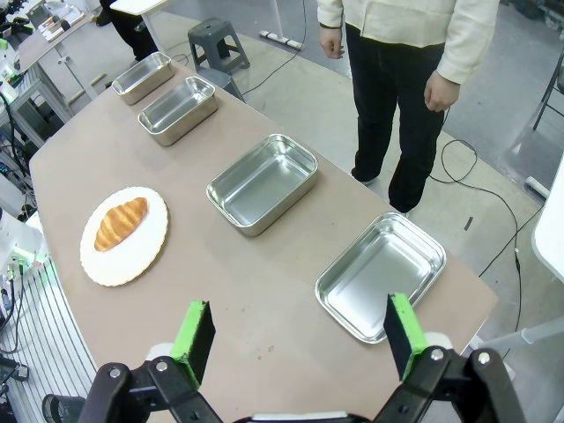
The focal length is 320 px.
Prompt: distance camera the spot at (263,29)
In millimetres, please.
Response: 2612

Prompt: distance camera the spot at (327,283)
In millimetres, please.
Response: 475

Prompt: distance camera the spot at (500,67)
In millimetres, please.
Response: 1905

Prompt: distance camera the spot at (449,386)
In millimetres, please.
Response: 83

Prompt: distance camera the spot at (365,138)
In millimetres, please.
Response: 1357

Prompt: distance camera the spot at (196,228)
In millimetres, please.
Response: 584

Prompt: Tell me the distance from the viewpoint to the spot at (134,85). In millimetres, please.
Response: 783

